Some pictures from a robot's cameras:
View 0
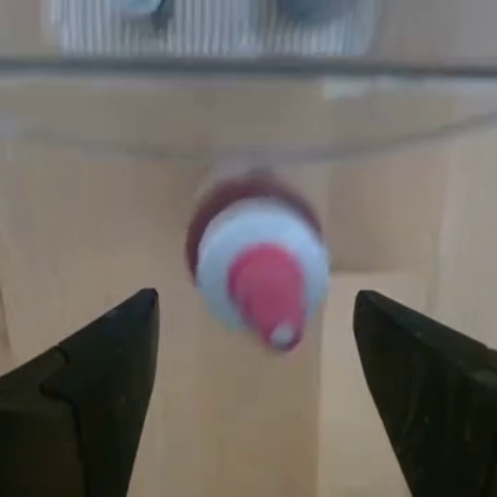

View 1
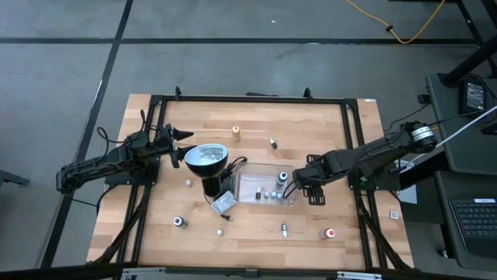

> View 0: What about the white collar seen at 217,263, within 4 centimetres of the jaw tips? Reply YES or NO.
YES
